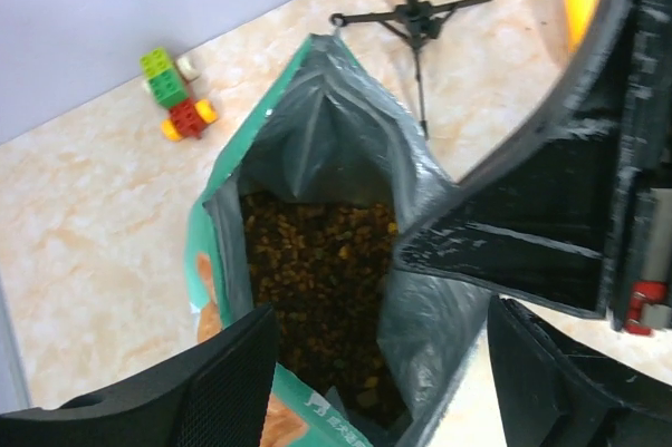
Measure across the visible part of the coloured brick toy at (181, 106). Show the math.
Real size ~ 10.9 cm
Edges: (156, 49), (196, 137)
Apparent size = sqrt((196 - 156)**2 + (137 - 49)**2) = 97 px
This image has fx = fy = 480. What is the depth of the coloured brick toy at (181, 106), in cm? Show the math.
Depth = focal length * real size / apparent size = 480 * 10.9 / 97 = 53.9 cm
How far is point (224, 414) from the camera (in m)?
0.095
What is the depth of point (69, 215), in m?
0.587
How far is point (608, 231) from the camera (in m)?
0.142
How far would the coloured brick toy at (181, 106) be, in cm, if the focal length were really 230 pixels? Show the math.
Depth = focal length * real size / apparent size = 230 * 10.9 / 97 = 25.8 cm
